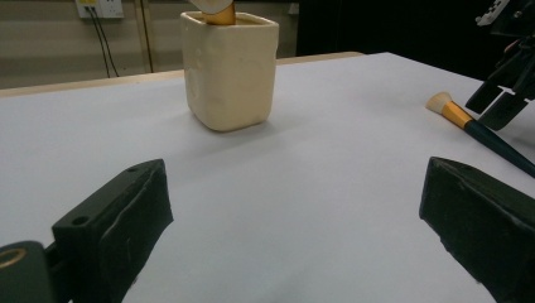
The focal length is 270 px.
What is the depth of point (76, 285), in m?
0.061
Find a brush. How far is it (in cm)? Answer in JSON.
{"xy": [440, 104], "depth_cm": 38.4}
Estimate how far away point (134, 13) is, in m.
1.265
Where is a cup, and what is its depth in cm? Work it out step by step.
Pixel: (229, 51)
Endpoints: (229, 25), (229, 130)
Apparent span = 130 − 25 = 105 px
Actual span ≈ 10.4 cm
Depth = focal length × actual span / apparent span = 270 × 10.4 / 105 = 26.7 cm
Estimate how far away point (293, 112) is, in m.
0.358
